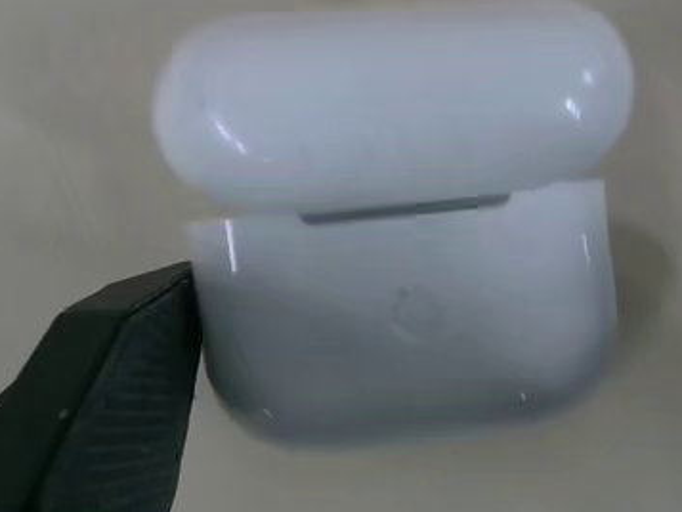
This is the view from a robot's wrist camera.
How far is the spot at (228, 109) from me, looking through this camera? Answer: 3.3 inches
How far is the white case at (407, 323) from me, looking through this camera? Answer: 3.6 inches
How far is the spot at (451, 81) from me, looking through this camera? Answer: 3.2 inches
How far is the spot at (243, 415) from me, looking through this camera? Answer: 3.8 inches
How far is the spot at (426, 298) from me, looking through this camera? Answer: 3.6 inches
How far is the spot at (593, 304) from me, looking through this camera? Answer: 3.8 inches
